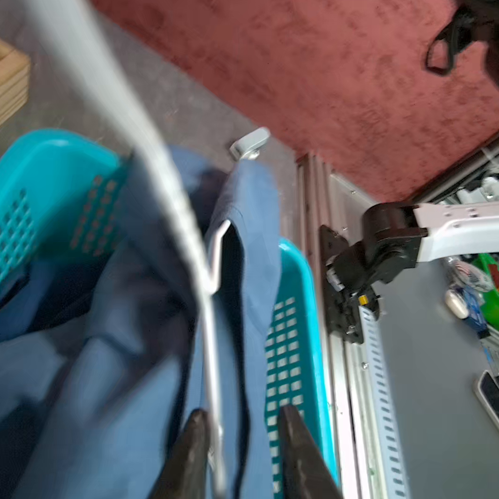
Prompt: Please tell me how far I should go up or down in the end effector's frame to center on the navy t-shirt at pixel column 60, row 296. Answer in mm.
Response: 43 down

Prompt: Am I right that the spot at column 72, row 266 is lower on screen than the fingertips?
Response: no

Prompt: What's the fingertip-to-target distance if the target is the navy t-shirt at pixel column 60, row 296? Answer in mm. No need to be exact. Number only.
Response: 182

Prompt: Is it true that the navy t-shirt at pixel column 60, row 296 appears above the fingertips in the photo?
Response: yes

